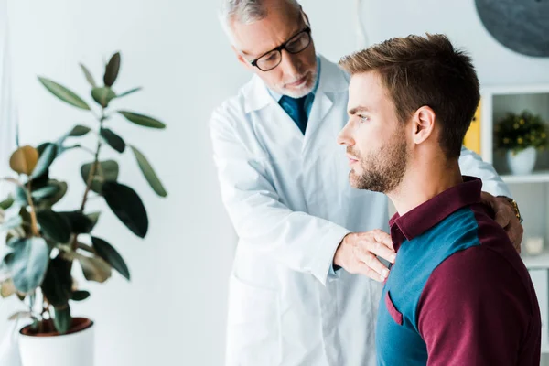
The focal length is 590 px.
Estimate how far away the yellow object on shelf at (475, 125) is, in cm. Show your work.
Opposite edges: (479, 102), (478, 154)
Actual size: about 21.9 cm
Apparent size = sqrt((479 - 478)^2 + (154 - 102)^2) = 52 px
Distance = focal length * actual size / apparent size = 590 * 21.9 / 52 = 248.5 cm
